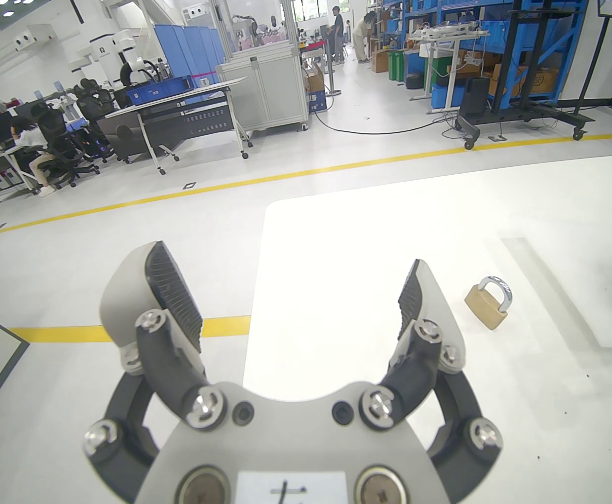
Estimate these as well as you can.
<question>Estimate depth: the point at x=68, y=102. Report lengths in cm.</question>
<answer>~341 cm.</answer>
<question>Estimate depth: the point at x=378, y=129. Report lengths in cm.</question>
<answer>~250 cm.</answer>
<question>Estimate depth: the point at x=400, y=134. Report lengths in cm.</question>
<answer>~231 cm.</answer>
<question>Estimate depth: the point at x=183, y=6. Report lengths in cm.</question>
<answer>~507 cm.</answer>
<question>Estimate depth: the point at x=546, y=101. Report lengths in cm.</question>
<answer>~209 cm.</answer>
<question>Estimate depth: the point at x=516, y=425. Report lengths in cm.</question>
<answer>~21 cm.</answer>
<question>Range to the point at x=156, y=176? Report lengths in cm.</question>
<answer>~260 cm.</answer>
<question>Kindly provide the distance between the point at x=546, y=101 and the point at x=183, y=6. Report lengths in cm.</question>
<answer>~749 cm.</answer>
